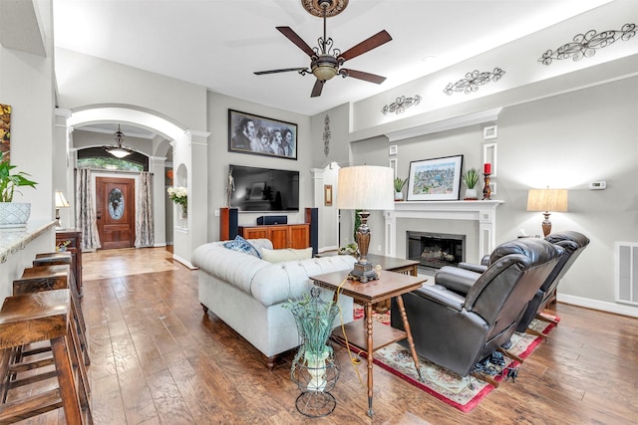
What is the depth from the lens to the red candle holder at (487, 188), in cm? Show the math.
Opposite edges: (487, 173), (487, 200)
Physical size across the view ~ 37.3 cm
Size in the image = 200 - 173 = 27 px
Focal length ~ 300 px
Depth = focal length * physical size / size in the image = 300 * 37.3 / 27 = 414.4 cm
